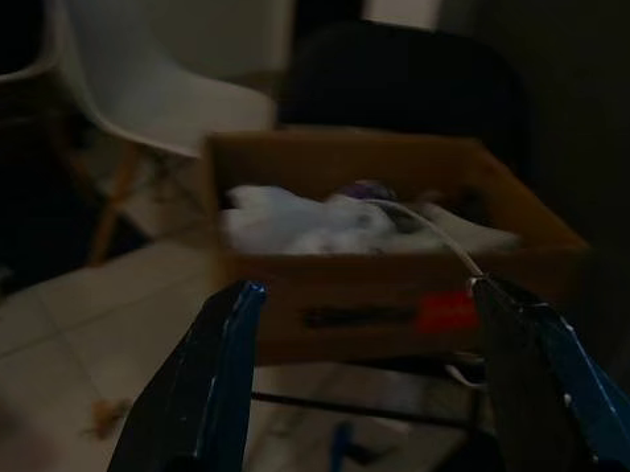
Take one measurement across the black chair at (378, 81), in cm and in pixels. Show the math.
Real size ~ 41.8 cm
Endpoints: (291, 61), (529, 116)
Size in the image = sqrt((529 - 291)**2 + (116 - 61)**2) = 244 px
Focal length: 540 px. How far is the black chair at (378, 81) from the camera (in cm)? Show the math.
Distance = focal length * real size / size in the image = 540 * 41.8 / 244 = 92.5 cm
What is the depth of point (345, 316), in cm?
63.5
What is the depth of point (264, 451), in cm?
90.2
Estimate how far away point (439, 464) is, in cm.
91.3
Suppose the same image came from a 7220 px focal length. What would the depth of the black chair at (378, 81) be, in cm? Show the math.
Distance = focal length * real size / size in the image = 7220 * 41.8 / 244 = 1236.9 cm
